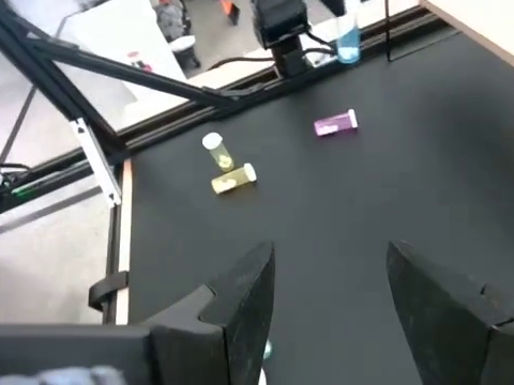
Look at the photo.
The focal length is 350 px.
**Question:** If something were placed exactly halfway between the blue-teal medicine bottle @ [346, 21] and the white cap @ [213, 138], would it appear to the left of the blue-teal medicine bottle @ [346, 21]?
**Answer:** yes

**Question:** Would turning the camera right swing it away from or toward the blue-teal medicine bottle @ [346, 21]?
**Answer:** toward

